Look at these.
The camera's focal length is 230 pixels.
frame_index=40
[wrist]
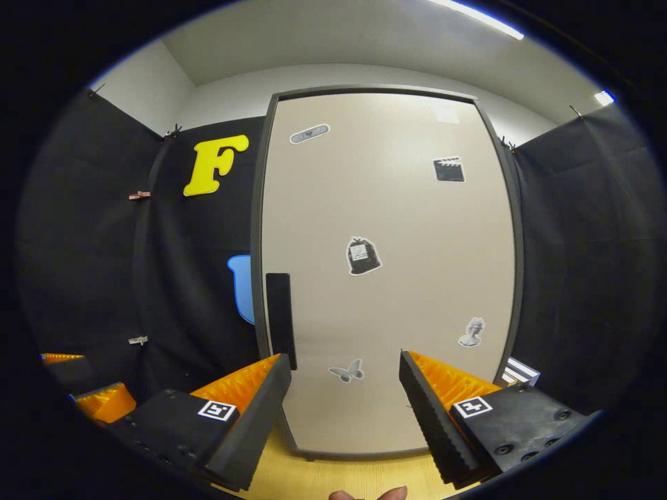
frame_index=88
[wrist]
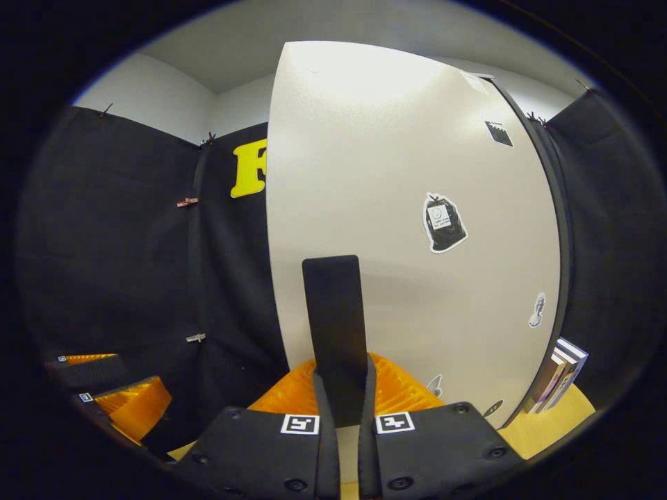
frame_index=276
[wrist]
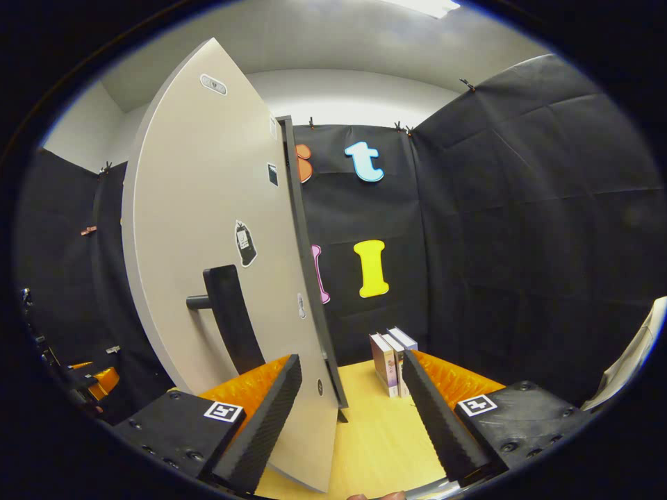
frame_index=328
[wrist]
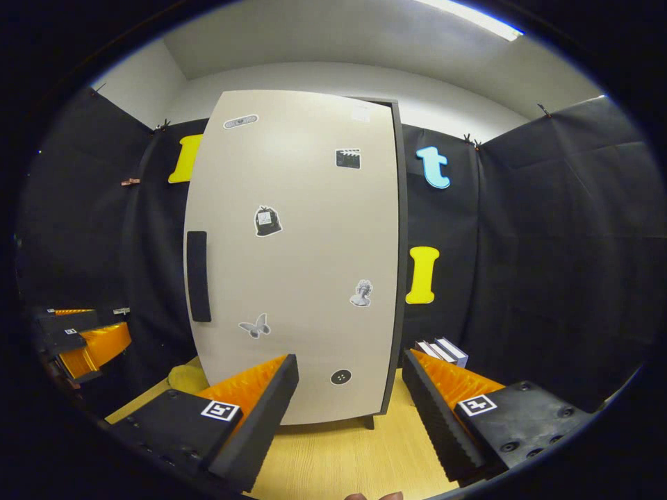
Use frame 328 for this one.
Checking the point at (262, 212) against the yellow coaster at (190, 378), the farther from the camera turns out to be the yellow coaster at (190, 378).
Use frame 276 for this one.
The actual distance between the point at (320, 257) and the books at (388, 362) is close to 60 cm.
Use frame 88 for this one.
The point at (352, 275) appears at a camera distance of 9 cm.
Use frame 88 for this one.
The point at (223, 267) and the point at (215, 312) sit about 23 cm from each other.
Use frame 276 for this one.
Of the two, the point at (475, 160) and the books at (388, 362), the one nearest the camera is the books at (388, 362).
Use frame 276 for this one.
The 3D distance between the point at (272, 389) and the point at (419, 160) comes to 127 cm.
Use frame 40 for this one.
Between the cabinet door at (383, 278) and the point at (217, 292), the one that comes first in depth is the cabinet door at (383, 278).
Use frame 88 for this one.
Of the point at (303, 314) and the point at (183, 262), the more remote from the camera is the point at (183, 262).
